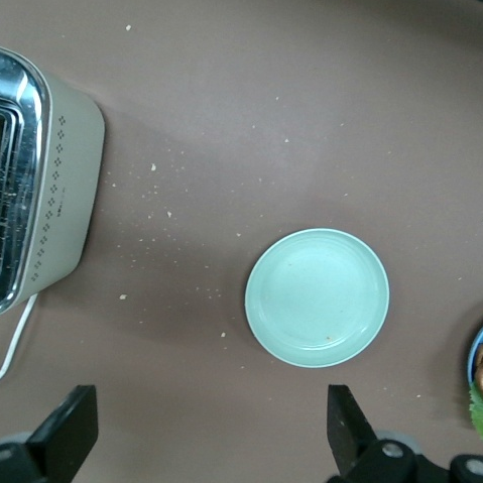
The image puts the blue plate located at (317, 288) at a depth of fifty-five centimetres.
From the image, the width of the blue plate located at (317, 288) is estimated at twenty centimetres.
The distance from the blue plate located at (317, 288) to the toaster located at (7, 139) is forty-one centimetres.
